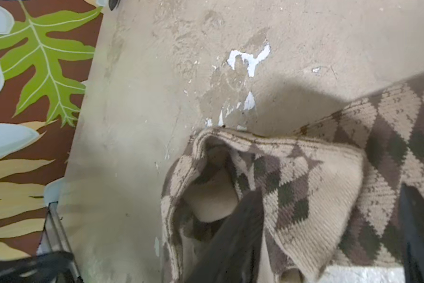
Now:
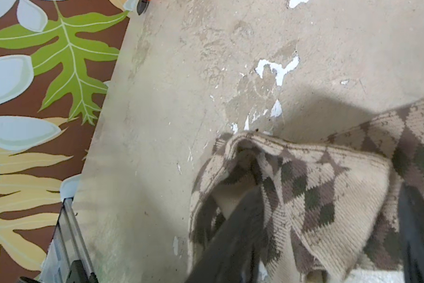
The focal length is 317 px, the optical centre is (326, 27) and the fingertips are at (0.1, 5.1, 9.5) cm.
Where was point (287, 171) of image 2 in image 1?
[260, 167]
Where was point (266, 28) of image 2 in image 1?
[236, 17]
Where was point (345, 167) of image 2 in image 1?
[318, 160]
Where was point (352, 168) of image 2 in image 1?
[325, 161]
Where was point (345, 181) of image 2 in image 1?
[319, 174]
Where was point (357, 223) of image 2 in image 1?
[331, 218]
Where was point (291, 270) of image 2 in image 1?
[266, 270]
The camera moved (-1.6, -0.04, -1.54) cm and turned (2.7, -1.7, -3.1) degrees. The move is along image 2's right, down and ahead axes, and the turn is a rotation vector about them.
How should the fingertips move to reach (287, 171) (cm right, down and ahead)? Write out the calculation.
In image 1: (260, 167)
Lens distortion: small
Corrected for the turn = (260, 167) rotated by (-2.7, 1.7, 3.1) degrees = (260, 181)
Shift in x = 260 - 287 = -27 px
Pixels from centre = 260 - 326 = -66 px
Depth = (focal length · move right - pixels from centre · move ahead) / shift = (317 · (-1.6) - (-66) · (-1.54)) / (-27) = (-507.2 - 101.64) / (-27) = -608.84 / (-27) = 22.5 cm
Right of the camera ≈ -2.8 cm
Down from the camera ≈ 9.6 cm
From the fingertips = (right, down, depth) - fingertips = (-2.8, 9.6, 22.5) - (0.1, 5.1, 9.5) = (-2.9, 4.5, 13.0) cm
Would the fingertips close on that exact spot? no
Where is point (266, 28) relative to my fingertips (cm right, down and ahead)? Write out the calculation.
In image 1: (236, 17)
Lens distortion: small
Corrected for the turn = (236, 17) rotated by (-2.7, 1.7, 3.1) degrees = (246, 27)
Shift in x = 246 - 266 = -20 px
Pixels from centre = 246 - 326 = -80 px
Depth = (focal length · move right - pixels from centre · move ahead) / shift = (317 · (-1.6) - (-80) · (-1.54)) / (-20) = (-507.2 - 123.2) / (-20) = -630.4 / (-20) = 31.5 cm
Right of the camera = (x - centre x) · depth / focal length = (266 - 326) · 31.5 / 317 = -6.0 cm
Down from the camera = (y - centre y) · depth / focal length = (28 - 27) · 31.5 / 317 = 0.1 cm
From the fingertips = (right, down, depth) - fingertips = (-6.0, 0.1, 31.5) - (0.1, 5.1, 9.5) = (-6.1, -5.0, 22.0) cm
Would the fingertips close on that exact spot? no
